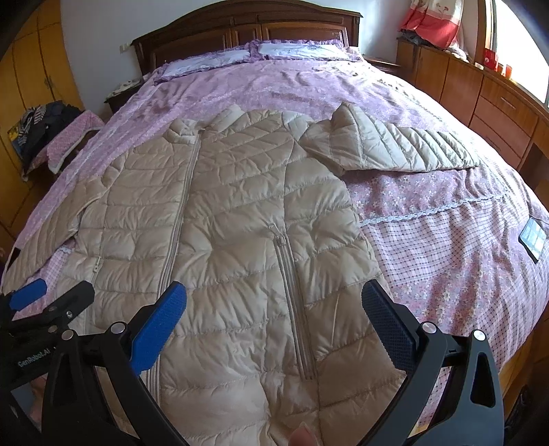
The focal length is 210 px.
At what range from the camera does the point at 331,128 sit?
304 mm

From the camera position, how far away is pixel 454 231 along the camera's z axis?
211 mm

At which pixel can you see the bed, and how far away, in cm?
[446, 240], 20.5 cm

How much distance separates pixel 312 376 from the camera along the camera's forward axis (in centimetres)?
13.7

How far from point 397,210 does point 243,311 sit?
0.22m

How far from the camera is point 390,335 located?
6.9 cm

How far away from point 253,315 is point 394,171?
293 mm

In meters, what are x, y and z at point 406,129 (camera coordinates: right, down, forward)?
(0.281, -0.198, 0.347)

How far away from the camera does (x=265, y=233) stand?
0.22 metres

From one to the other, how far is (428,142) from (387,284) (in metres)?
0.35

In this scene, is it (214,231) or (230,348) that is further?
(214,231)

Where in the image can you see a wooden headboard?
(247, 31)

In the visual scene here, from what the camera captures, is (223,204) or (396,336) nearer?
(396,336)

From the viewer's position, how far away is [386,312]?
0.07 metres

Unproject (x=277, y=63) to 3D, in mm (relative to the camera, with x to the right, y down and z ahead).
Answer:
(28, -953, 990)

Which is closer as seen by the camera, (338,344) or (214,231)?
(338,344)

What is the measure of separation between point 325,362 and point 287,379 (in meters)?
0.04

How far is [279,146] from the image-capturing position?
30.5 cm

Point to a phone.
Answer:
(533, 238)

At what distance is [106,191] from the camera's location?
0.29 m
